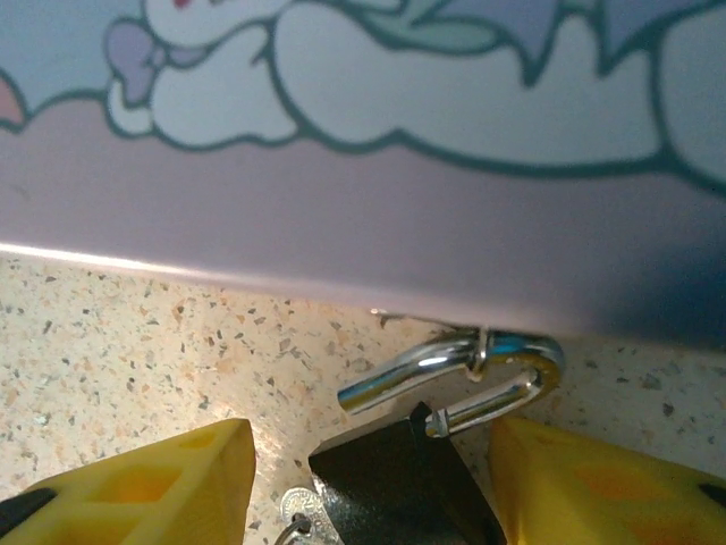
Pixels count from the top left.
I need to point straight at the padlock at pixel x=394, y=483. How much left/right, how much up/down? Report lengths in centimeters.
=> 0.4 centimeters to the right / 0.1 centimeters down
